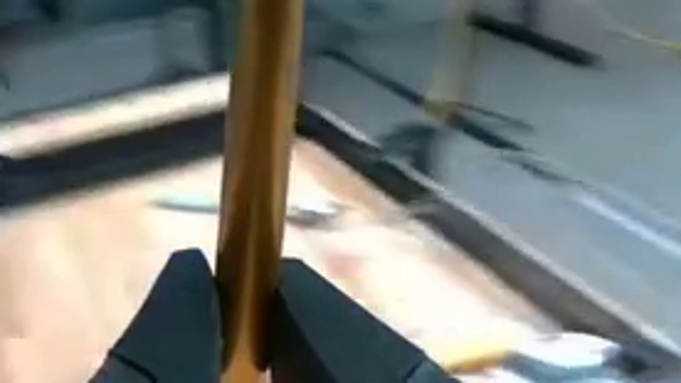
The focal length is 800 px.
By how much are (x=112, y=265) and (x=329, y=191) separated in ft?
0.630

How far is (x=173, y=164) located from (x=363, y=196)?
0.177 m

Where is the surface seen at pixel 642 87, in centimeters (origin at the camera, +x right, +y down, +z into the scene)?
(103.1, -37.0, 302.3)

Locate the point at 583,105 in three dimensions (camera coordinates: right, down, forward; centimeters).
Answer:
(80.1, -30.0, 290.0)

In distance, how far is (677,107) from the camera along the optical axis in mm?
2873

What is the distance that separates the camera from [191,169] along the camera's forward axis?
0.707 metres

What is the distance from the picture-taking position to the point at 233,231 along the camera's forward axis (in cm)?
9.5

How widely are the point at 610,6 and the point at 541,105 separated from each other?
1.195 m

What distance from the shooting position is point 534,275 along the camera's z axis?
0.540 metres

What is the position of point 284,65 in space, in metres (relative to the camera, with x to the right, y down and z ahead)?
(-0.007, -0.015, 0.093)

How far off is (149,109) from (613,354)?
497 millimetres

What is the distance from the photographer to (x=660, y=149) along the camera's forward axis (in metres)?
2.604

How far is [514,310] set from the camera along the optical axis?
537 mm

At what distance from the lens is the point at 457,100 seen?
2948mm

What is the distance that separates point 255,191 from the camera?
94 mm

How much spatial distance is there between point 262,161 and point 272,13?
17 millimetres

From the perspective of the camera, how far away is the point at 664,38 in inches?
136.57
